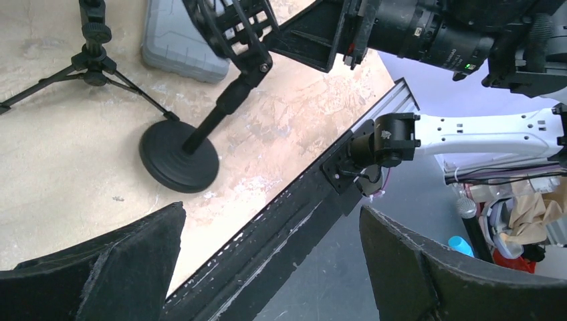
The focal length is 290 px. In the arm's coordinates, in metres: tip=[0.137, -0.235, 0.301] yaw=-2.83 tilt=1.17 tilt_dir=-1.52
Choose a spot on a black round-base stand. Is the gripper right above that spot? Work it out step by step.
Black round-base stand: at (180, 160)
Going straight down, the gripper lands at: (166, 227)
Gap right in the image ≈ 0.004 m
Gap up in the image ≈ 0.088 m
Image right, in the arm's axes = (cos(yaw), sin(yaw)) = (cos(-2.83), sin(-2.83)) = (-0.952, -0.307)
Image up, in the arm's axes = (-sin(yaw), cos(yaw)) = (0.307, -0.952)
Move = gap right × image right + gap up × image up = 0.004 × (-0.952, -0.307) + 0.088 × (0.307, -0.952) = (0.023, -0.085) m
Goal = tip + move = (0.137, -0.235) + (0.023, -0.085) = (0.160, -0.320) m
Length of the move = √(0.023² + (-0.085)²) = 0.088 m
Lined up (within 0.02 m)? 0.088 ≥ 0.02, so no
